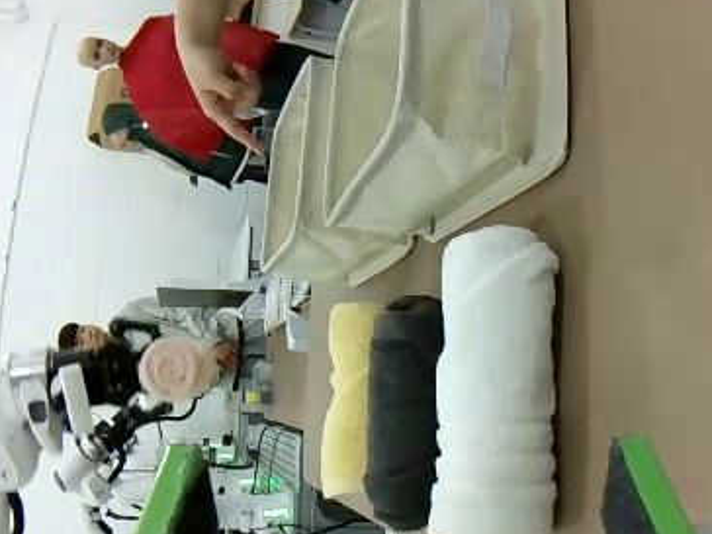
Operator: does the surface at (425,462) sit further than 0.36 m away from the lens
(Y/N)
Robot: Y
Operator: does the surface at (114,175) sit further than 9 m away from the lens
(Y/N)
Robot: N
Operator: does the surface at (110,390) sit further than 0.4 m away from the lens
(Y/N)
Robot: Y
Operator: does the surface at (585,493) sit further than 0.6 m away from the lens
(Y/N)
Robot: N
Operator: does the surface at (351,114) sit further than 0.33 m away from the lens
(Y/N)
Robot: Y
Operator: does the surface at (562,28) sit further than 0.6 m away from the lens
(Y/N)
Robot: N
